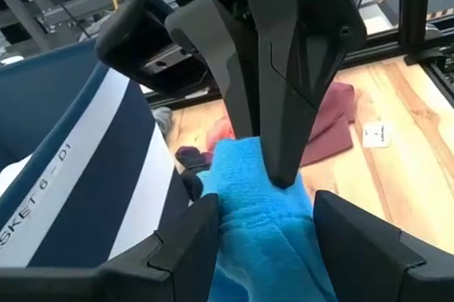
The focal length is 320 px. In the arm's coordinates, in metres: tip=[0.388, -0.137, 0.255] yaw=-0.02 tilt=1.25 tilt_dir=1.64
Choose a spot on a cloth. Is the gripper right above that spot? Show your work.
Cloth: pixel (271, 283)
Going straight down, the gripper lands at: (271, 206)
Gap right in the image ≈ -0.004 m
Gap up in the image ≈ -0.022 m
Image right, in the arm's axes = (cos(yaw), sin(yaw)) = (cos(-0.02), sin(-0.02)) = (1.000, -0.020)
Image up, in the arm's axes = (-sin(yaw), cos(yaw)) = (0.020, 1.000)
Move = gap right · image right + gap up · image up = -0.004 · (1.000, -0.020) + (-0.022) · (0.020, 1.000) = (-0.004, -0.022) m
Target = tip + move = (0.388, -0.137) + (-0.004, -0.022) = (0.384, -0.159) m
Distance to move = √((-0.004)² + (-0.022)²) = 0.022 m
Lined up (within 0.02 m)? 0.022 ≥ 0.02, so no
